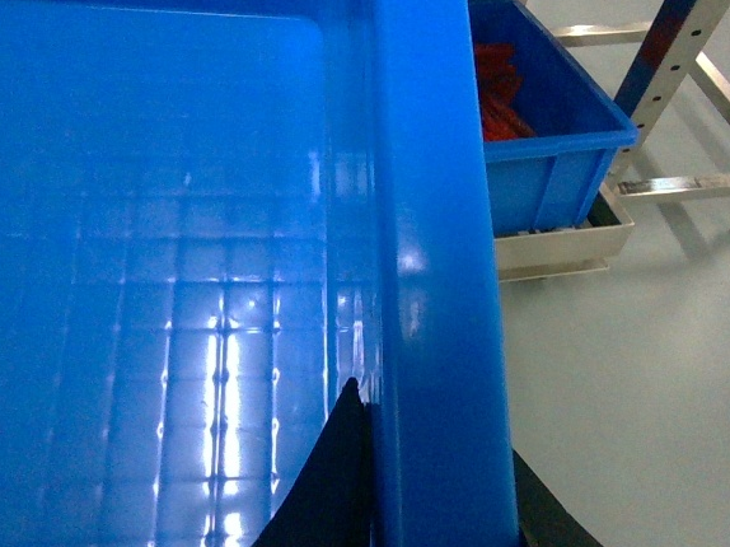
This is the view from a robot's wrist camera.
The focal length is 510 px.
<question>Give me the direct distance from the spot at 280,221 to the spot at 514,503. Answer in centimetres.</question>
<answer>Close to 19.2 cm.</answer>
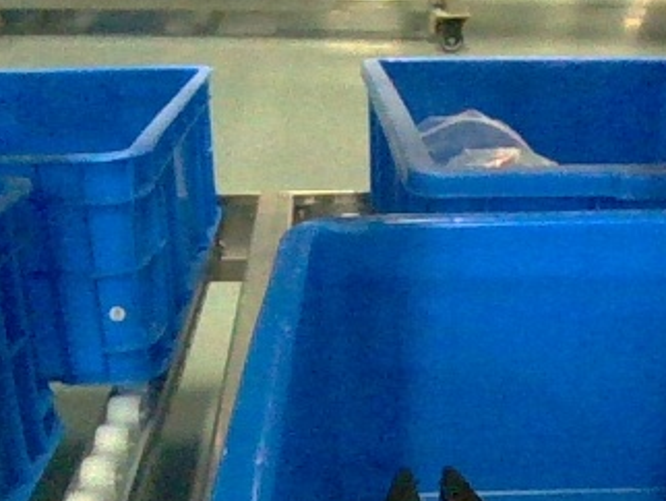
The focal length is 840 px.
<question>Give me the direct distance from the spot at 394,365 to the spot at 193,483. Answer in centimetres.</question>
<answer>Close to 21.6 cm.</answer>
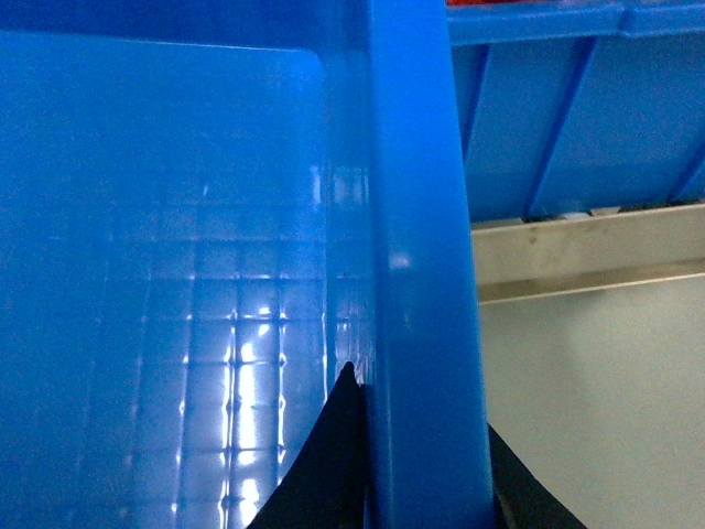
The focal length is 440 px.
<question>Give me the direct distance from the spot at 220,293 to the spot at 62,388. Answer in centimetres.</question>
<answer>Close to 8.0 cm.</answer>
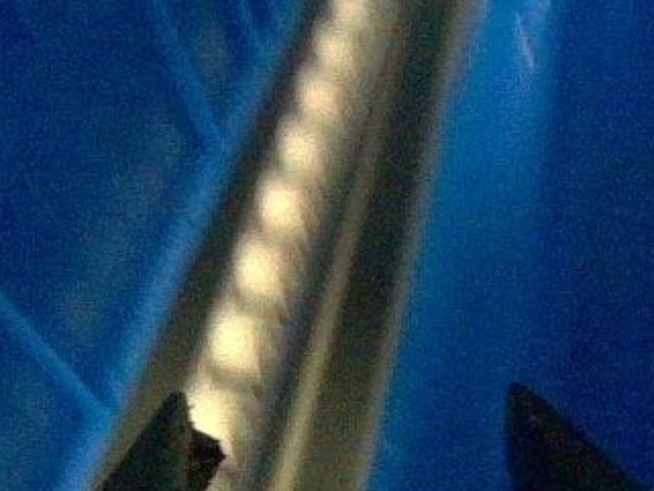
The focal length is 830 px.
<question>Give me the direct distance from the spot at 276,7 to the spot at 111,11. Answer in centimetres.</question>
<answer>Close to 15.3 cm.</answer>
